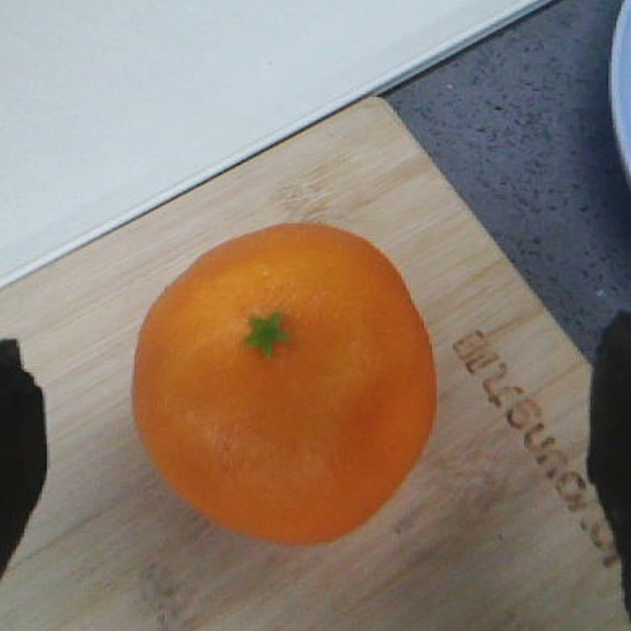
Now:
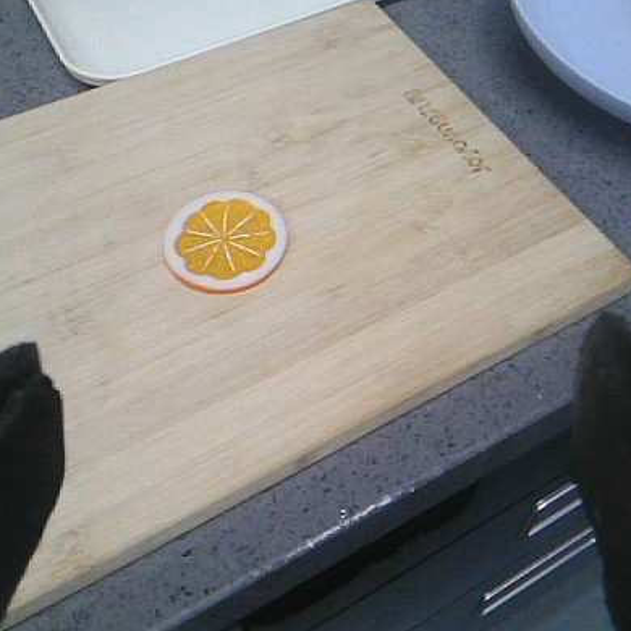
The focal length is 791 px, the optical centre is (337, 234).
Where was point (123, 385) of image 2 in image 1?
out of view
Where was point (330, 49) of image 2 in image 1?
hidden
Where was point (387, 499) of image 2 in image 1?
out of view
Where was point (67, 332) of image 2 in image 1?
out of view
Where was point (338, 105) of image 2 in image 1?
hidden
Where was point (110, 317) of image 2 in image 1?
out of view
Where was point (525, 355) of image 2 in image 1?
out of view
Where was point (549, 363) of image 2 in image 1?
out of view
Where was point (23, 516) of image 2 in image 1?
on the gripper
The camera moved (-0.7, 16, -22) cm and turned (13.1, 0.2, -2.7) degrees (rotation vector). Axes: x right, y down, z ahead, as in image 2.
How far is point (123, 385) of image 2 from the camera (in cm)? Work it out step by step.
In image 1: out of view, so can't triangulate
Depth ≈ 32.1 cm
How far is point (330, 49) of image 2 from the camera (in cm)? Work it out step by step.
In image 1: hidden, so can't triangulate
Depth ≈ 45.4 cm
